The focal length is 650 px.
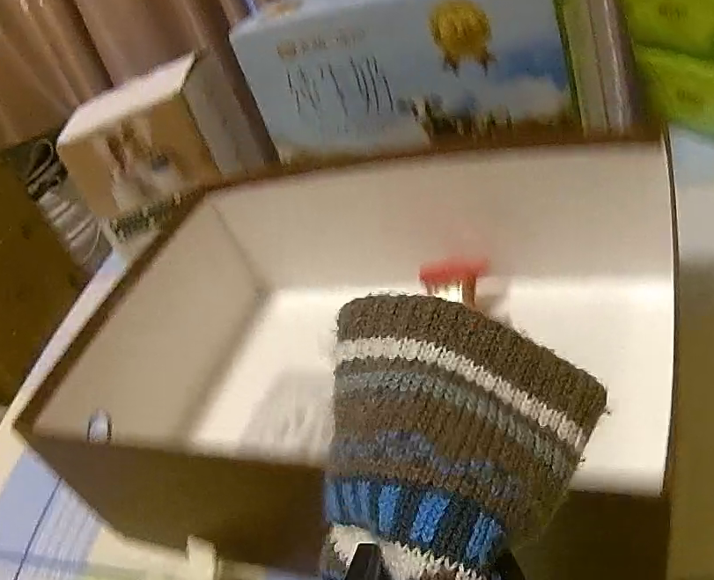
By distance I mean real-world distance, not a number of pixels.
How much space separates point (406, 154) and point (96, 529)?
1.094 feet

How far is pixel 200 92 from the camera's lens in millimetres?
557

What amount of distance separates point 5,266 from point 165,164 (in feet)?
2.856

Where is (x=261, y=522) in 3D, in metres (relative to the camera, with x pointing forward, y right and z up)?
(0.290, -0.046, -0.106)

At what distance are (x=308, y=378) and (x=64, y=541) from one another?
0.220m

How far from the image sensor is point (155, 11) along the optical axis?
4.662 ft

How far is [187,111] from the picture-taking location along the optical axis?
0.531 meters

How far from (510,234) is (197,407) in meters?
0.256

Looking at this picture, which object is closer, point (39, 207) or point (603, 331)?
point (603, 331)

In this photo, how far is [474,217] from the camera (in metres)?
0.434

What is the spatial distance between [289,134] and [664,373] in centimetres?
37.8

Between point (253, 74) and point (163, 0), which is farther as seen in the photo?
point (163, 0)

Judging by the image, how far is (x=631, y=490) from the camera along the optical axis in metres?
0.184

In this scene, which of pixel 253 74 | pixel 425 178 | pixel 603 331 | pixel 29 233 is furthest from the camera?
pixel 29 233

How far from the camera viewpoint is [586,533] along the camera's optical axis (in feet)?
0.684

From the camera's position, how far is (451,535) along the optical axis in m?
0.116

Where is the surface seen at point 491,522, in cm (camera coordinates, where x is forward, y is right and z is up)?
(11.7, 2.5, -4.4)

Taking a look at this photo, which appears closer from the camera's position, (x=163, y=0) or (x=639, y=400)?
(x=639, y=400)

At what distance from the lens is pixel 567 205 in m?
0.401

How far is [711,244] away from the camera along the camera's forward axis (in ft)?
1.404

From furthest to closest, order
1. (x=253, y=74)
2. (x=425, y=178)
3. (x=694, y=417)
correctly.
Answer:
(x=253, y=74) → (x=425, y=178) → (x=694, y=417)

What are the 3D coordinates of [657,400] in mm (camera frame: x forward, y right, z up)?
(339, 169, -59)

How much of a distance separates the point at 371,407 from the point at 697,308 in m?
0.331
